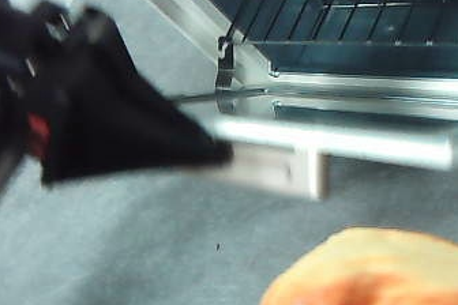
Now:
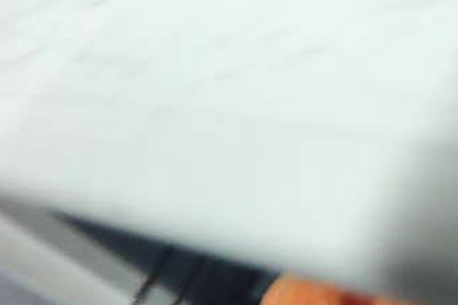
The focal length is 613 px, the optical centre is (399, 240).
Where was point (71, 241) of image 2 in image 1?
[218, 11]
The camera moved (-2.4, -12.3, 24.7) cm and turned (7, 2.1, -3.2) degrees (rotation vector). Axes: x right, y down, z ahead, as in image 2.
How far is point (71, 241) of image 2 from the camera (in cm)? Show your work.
Same point in image 1: (218, 11)
Lens distortion: small
With the camera's turn undone = (218, 11) rotated by (-7, -2.1, 3.2) degrees = (211, 81)
Shift in y = 81 - 241 = -160 px
Pixels from centre = 81 - 240 = -159 px
Depth = (focal length * move down - pixels from centre * move ahead) / shift = (613 * (-12.3) - (-159) * 24.7) / (-160) = (-7539.9 - (-3927.3)) / (-160) = -3612.6 / (-160) = 22.6 cm
